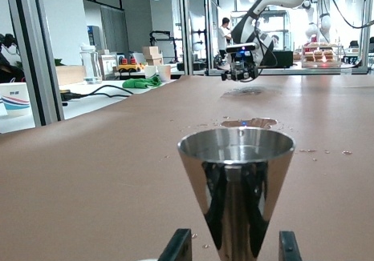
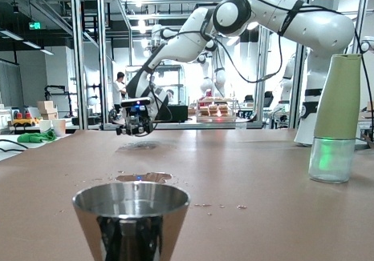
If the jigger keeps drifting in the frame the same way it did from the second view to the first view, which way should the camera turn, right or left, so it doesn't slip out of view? right
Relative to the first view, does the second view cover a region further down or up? up
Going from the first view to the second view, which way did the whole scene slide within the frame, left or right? left
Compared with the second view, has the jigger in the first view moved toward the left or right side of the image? right
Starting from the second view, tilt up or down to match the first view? down
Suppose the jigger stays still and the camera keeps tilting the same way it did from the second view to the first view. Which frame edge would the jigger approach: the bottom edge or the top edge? the top edge
